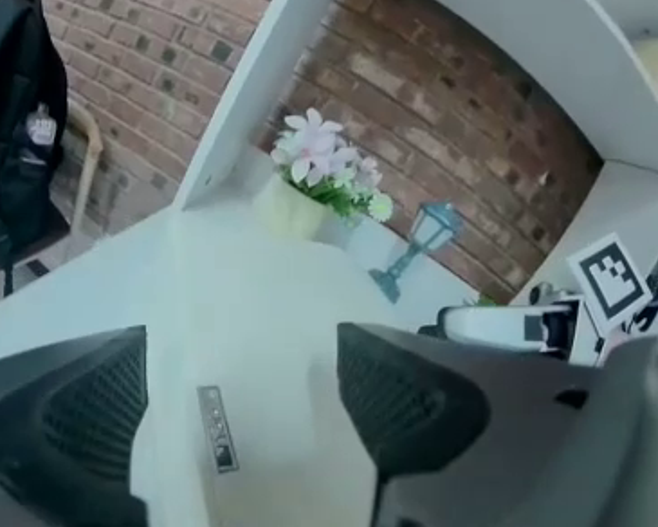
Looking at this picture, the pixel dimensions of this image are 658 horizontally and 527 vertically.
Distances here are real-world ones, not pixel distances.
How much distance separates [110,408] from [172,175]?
0.666 meters

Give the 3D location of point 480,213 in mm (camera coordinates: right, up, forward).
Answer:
(374, 103, 664)

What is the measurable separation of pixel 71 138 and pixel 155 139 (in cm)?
30.8

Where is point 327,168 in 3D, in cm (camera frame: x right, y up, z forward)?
(0.1, 12.4, 35.5)

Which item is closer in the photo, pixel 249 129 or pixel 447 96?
pixel 249 129

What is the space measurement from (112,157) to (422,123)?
2.616 ft

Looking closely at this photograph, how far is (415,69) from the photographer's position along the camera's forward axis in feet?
1.620

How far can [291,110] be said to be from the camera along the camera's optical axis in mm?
525

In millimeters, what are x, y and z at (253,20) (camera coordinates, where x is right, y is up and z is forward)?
(-130, 510, 416)

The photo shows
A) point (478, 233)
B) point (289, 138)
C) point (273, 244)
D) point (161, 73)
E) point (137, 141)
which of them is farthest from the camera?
point (478, 233)

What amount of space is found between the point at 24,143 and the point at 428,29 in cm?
86.3

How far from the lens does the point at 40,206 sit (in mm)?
381

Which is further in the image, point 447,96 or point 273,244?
point 447,96

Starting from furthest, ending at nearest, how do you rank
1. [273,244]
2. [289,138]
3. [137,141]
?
1. [137,141]
2. [273,244]
3. [289,138]

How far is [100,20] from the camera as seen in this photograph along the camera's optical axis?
350 millimetres

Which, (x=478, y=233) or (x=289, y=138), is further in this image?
(x=478, y=233)

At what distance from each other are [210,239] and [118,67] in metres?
0.596

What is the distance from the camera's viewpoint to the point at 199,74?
1.521 feet

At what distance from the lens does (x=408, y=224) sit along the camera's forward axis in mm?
667

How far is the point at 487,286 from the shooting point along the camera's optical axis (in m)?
0.769

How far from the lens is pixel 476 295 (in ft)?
2.129

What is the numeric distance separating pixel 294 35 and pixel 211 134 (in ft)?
0.644

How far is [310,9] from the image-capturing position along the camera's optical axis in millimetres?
286
